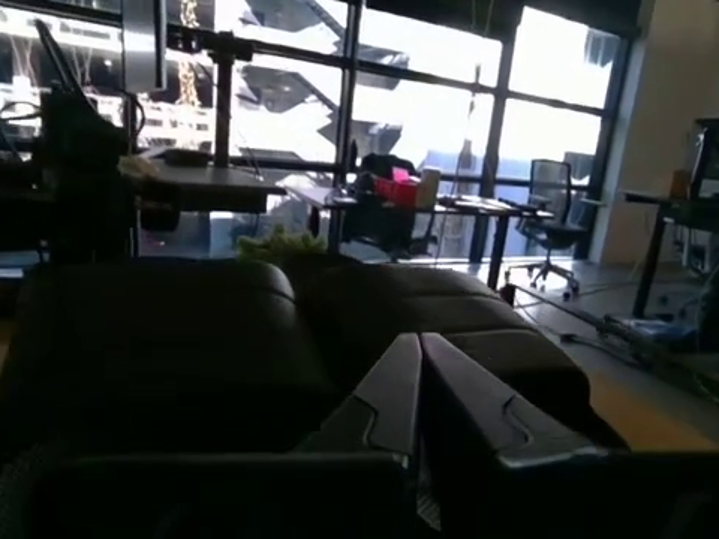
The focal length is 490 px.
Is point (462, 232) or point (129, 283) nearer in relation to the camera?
point (129, 283)

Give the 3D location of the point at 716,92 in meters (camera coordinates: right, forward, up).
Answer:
(3.530, 4.629, 1.755)

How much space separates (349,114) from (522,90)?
173.7cm

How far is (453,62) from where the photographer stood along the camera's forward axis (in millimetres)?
4196

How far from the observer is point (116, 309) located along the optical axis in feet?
0.508

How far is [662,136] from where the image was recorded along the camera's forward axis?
4.647 m

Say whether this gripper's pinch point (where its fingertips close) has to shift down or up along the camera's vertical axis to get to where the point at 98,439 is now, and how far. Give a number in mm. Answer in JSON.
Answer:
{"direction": "down", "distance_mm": 23}

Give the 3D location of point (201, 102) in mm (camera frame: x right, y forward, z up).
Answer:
(-1094, 3404, 1159)

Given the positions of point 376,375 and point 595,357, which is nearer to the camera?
point 376,375

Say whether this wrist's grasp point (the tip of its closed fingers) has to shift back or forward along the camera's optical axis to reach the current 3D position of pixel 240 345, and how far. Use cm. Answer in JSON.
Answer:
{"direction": "forward", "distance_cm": 4.2}

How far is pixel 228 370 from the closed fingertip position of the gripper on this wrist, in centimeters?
6.2

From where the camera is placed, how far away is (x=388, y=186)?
2.758 metres

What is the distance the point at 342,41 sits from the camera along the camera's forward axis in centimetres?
380.5

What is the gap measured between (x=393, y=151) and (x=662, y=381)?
8.799 ft

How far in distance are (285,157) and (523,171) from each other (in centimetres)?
236.9

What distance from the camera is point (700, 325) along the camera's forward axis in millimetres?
3147

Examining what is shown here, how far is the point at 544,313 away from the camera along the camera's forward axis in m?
3.567

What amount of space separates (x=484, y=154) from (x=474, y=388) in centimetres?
474.9

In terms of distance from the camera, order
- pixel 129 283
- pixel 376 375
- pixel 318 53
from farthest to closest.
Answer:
pixel 318 53 → pixel 129 283 → pixel 376 375

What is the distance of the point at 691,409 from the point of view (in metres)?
2.514

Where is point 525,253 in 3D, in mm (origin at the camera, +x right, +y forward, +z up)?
(1472, 4266, 139)

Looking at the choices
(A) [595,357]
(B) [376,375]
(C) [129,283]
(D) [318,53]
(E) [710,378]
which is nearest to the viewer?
(B) [376,375]

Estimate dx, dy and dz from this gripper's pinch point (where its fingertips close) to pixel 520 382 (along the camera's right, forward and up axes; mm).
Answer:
(41, 57, -20)

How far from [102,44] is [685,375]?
13.504ft

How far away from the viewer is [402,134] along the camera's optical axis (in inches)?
166.64

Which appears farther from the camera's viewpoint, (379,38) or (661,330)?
(379,38)

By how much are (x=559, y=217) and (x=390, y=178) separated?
2290 millimetres
